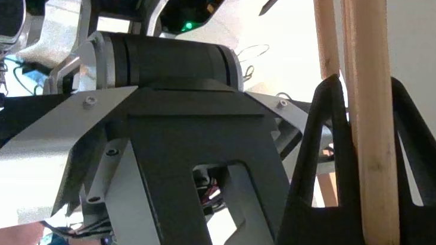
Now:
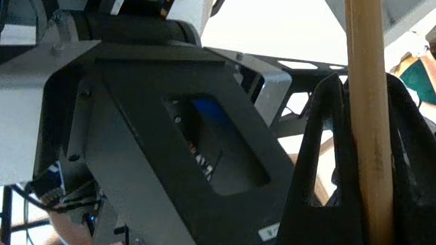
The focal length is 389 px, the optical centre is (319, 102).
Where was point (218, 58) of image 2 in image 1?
[257, 109]
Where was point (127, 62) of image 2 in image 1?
[161, 116]
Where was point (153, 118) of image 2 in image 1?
[178, 198]
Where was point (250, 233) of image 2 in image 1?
out of view
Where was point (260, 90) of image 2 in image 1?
[295, 145]
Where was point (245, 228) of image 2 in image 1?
out of view
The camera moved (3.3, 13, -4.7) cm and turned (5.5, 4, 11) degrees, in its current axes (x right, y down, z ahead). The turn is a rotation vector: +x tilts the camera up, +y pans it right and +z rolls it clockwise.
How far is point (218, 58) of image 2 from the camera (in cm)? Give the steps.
Match in image 1: (257, 109)
Lens distortion: small
Without the rotation = (257, 109) rotated by (-5.5, -4, -11) degrees = (235, 161)
Disparity in y = 161 - 58 = 103 px
Pixels from centre = 161 - 102 = 59 px
Depth = (focal length * move down - pixels from centre * move ahead) / disparity = (389 * 13 - 59 * (-4.7)) / 103 = (5057 - (-277.3)) / 103 = 5334.3 / 103 = 51.8 cm
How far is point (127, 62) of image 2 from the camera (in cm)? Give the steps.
Match in image 1: (161, 116)
Lens distortion: small
Without the rotation = (161, 116) rotated by (-5.5, -4, -11) degrees = (136, 188)
Disparity in y = 188 - 62 = 126 px
Pixels from centre = 188 - 102 = 86 px
Depth = (focal length * move down - pixels from centre * move ahead) / disparity = (389 * 13 - 86 * (-4.7)) / 126 = (5057 - (-404.2)) / 126 = 5461.2 / 126 = 43.3 cm
